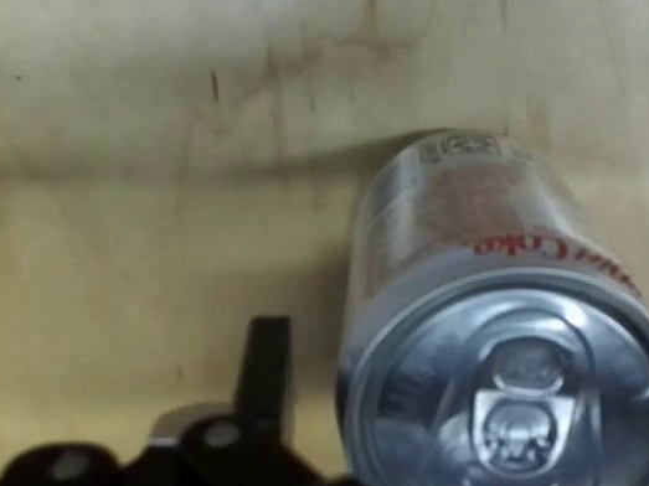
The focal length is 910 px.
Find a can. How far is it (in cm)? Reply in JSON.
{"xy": [518, 397], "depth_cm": 14.0}
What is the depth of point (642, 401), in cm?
14.0
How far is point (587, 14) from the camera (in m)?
0.219
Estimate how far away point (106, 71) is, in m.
0.230
